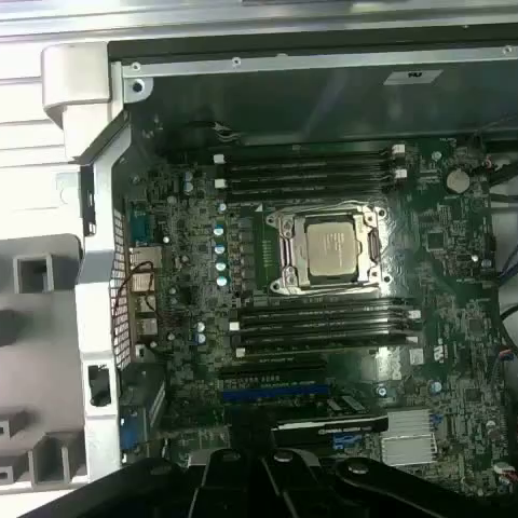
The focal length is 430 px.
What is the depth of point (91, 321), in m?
0.204
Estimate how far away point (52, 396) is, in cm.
36.0
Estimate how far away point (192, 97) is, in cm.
24.8
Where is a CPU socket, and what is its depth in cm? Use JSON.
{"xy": [327, 242], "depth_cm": 35.3}
